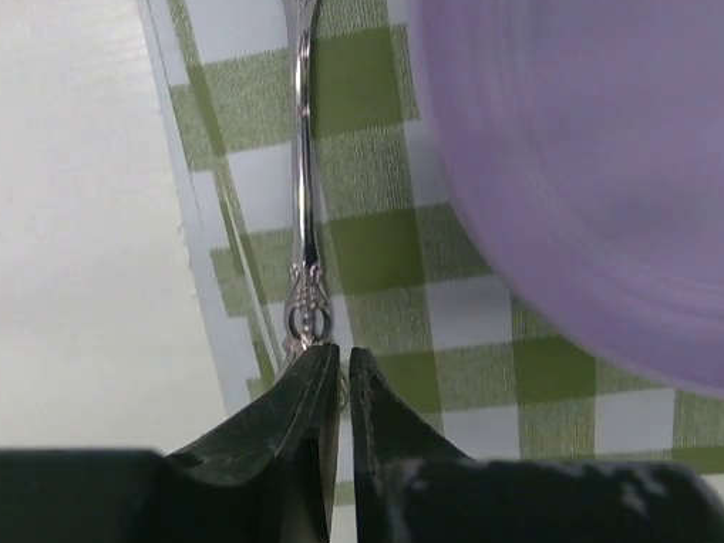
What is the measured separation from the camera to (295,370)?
0.119 m

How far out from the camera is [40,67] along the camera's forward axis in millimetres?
155

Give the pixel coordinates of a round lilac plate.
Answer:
[610, 148]

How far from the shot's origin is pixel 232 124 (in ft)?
0.510

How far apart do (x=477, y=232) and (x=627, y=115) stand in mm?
48

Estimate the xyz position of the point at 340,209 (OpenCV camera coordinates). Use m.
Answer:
(-0.006, -0.018, 0.163)

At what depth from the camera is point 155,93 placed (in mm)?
155

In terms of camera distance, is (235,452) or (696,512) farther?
(235,452)

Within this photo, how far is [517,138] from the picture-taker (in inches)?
5.79

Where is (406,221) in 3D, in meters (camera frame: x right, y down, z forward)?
(0.013, -0.014, 0.162)

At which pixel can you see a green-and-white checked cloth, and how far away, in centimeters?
(369,255), 16.8 centimeters

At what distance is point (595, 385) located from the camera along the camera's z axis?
0.584 feet

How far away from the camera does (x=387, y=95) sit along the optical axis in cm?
14.9

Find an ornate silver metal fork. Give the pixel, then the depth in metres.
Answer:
(307, 162), 0.157 metres

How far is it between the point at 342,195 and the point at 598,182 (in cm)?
7.0

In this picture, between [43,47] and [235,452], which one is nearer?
[235,452]

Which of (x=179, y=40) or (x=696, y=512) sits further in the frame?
(x=179, y=40)

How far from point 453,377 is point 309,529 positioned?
0.096 m

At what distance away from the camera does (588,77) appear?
0.140 m

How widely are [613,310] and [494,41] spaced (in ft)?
0.271
